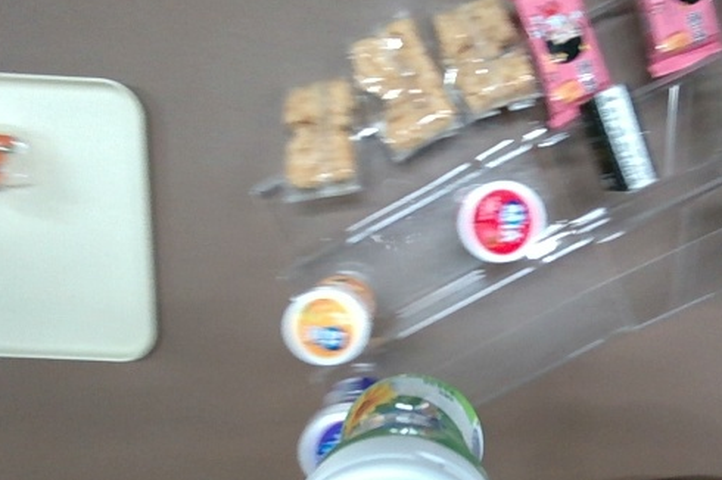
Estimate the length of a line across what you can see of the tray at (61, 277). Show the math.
Actual size ≈ 27.0 cm
Opposite edges: (59, 77), (59, 358)
Size in the image = 358 − 77 = 281 px
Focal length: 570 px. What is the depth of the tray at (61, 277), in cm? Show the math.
Depth = focal length × actual size ÷ size in the image = 570 × 27.0 ÷ 281 = 54.8 cm
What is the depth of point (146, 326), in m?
0.56
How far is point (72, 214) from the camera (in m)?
0.54
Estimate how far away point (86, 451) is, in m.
0.59
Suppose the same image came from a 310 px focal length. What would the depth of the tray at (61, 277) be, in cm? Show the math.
Depth = focal length × actual size ÷ size in the image = 310 × 27.0 ÷ 281 = 29.8 cm
